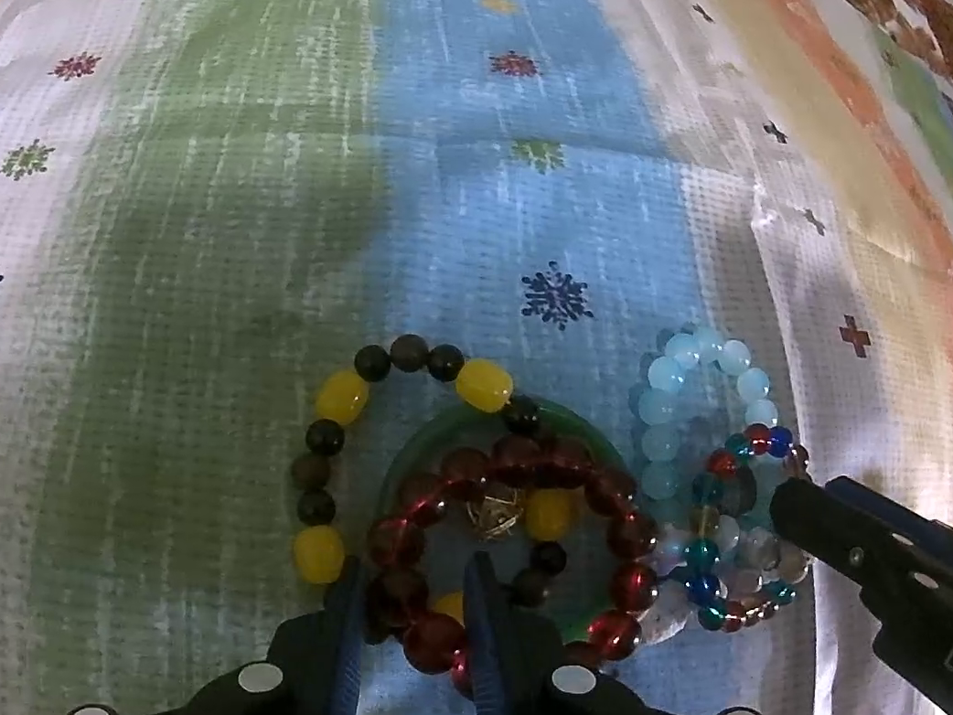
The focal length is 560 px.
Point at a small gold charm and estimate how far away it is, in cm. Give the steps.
Pixel: (498, 510)
Endpoints: (476, 531), (518, 489)
Size in the image = sqrt((518 - 476)^2 + (531 - 489)^2) = 59 px
Physical size ≈ 1.5 cm
Distance from the camera = focal length * physical size / size in the image = 560 * 1.5 / 59 = 14.2 cm
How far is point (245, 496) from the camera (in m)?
0.135
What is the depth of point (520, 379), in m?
0.156
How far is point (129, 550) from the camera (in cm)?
12.4
